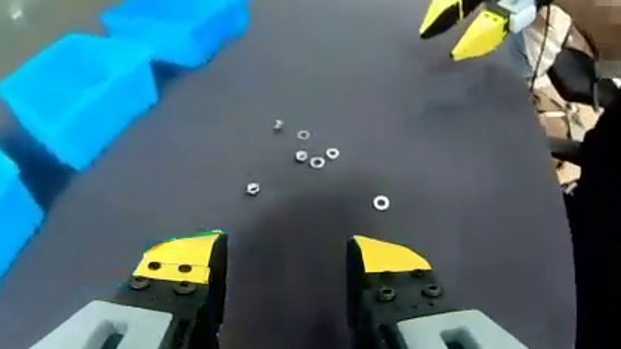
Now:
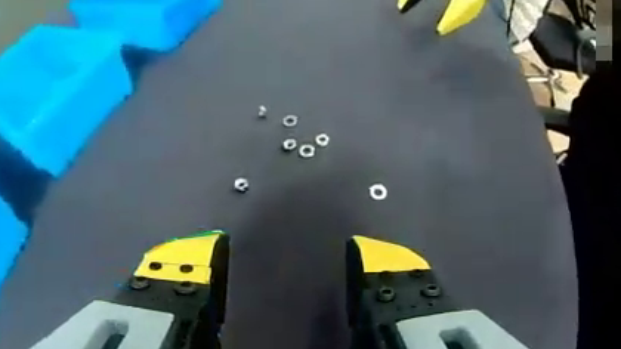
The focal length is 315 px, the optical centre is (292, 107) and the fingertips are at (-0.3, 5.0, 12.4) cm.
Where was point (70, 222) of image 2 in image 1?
[87, 214]
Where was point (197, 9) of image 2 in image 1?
[224, 30]
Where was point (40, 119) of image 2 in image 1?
[68, 117]
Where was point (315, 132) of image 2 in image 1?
[326, 146]
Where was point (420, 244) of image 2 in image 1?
[422, 247]
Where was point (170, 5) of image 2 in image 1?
[199, 24]
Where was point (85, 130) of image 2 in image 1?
[110, 132]
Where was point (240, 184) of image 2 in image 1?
[252, 188]
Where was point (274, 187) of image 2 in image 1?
[283, 193]
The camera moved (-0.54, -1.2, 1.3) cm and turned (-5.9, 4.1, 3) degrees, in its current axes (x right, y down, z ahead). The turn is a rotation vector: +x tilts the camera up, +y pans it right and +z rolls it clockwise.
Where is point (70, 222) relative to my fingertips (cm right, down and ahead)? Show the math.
Match in image 1: (87, 214)
Lens distortion: too large to triangulate
Depth ≈ 15.9 cm
Right of the camera ≈ -14.7 cm
Down from the camera ≈ 7.6 cm
From the fingertips = (right, down, depth) − fingertips = (-14.7, 7.6, 15.9) − (-0.3, 5.0, 12.4) = (-14.4, 2.6, 3.5) cm
Would the fingertips close on that exact spot? no
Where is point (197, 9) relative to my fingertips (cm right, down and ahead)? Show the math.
Match in image 1: (224, 30)
Lens distortion: too large to triangulate
Depth ≈ 30.8 cm
Right of the camera ≈ -10.0 cm
Down from the camera ≈ -10.2 cm
From the fingertips = (right, down, depth) − fingertips = (-10.0, -10.2, 30.8) − (-0.3, 5.0, 12.4) = (-9.7, -15.2, 18.4) cm
Would the fingertips close on that exact spot? no
